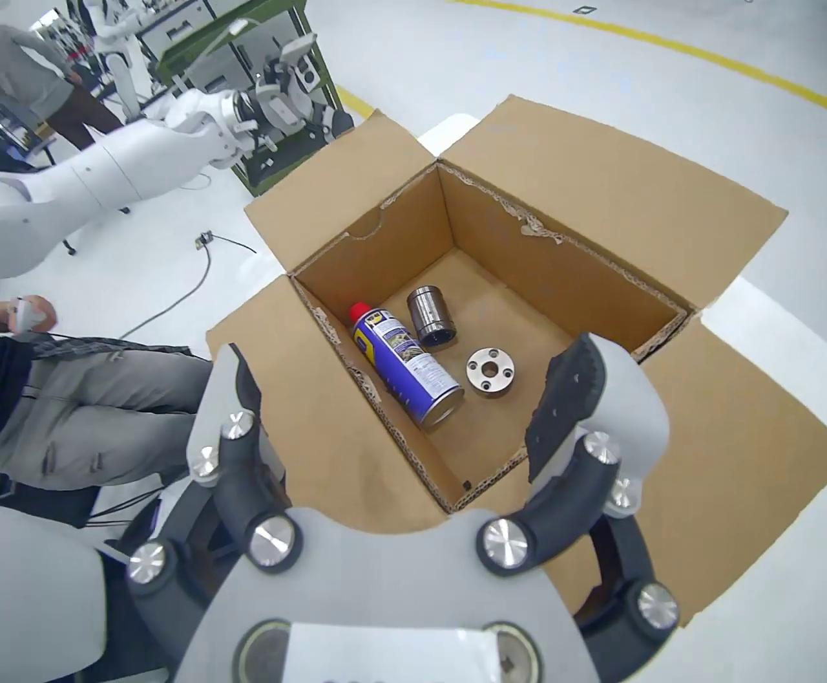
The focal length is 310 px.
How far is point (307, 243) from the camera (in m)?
0.370
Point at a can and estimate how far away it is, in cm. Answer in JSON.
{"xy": [402, 364], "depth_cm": 36.8}
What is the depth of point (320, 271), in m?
0.383
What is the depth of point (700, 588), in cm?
15.2
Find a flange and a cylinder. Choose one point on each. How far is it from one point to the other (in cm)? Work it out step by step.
Flange: pixel (490, 372), depth ~ 39.8 cm
Cylinder: pixel (431, 317), depth ~ 40.8 cm
Difference in the image plane ~ 10.4 cm
Depth difference = 40.8 - 39.8 = 1.0 cm
Straight-line distance = sqrt(difference in the image plane**2 + depth difference**2) = sqrt(10.4**2 + 1.0**2) = 10.4 cm
